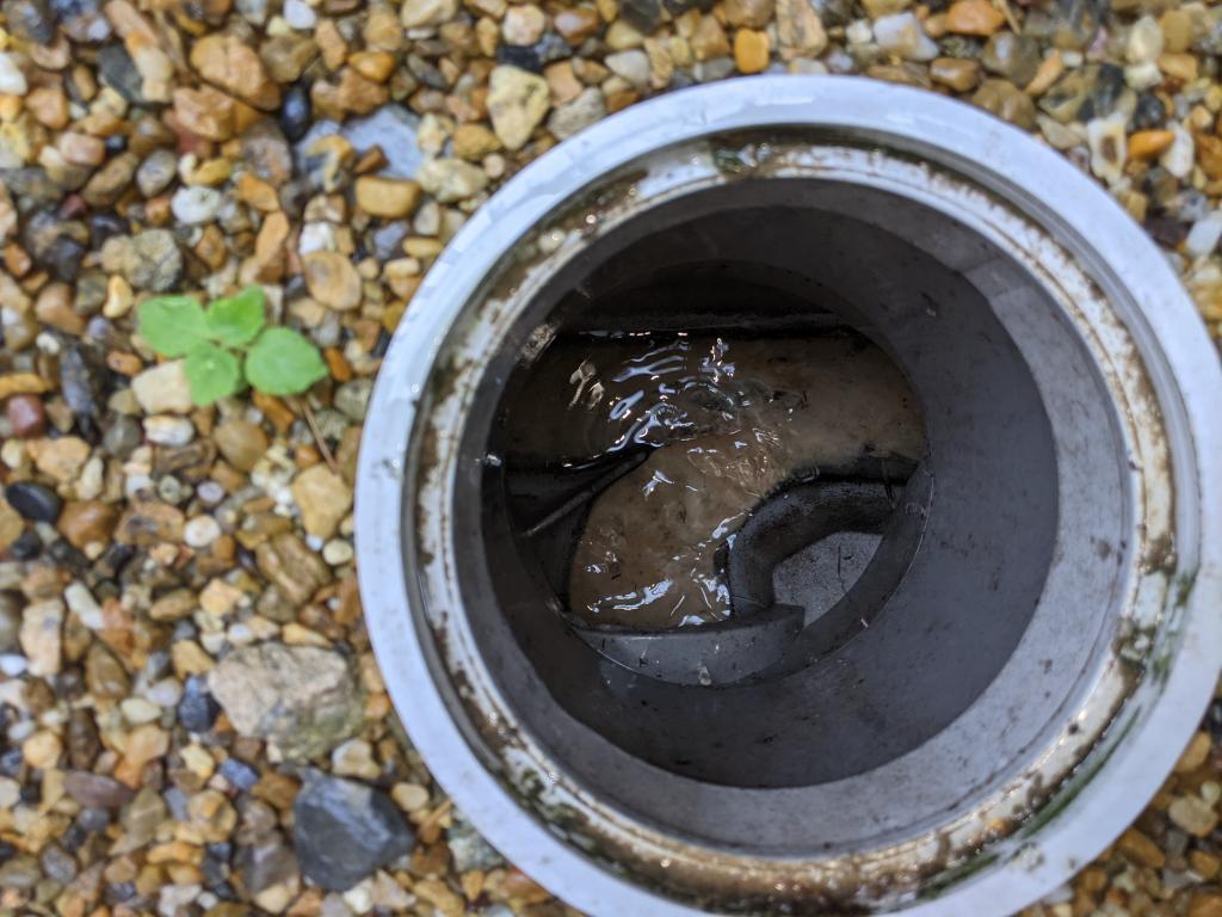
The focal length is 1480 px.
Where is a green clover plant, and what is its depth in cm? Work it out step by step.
Position in the image: (230, 346)
Opposite edges: (140, 317), (325, 373)
Span in pixels = √((325 - 140)² + (373 - 317)²) = 193 px
Actual span ≈ 3.7 cm
Depth = focal length × actual span / span in pixels = 1480 × 3.7 / 193 = 28.4 cm
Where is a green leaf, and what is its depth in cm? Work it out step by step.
Position in the image: (284, 362)
Opposite edges: (246, 361), (325, 364)
Span in pixels = √((325 - 246)² + (364 - 361)²) = 79 px
Actual span ≈ 1.5 cm
Depth = focal length × actual span / span in pixels = 1480 × 1.5 / 79 = 28.1 cm
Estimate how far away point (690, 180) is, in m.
0.288
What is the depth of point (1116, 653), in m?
0.299
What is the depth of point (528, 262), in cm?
28.7
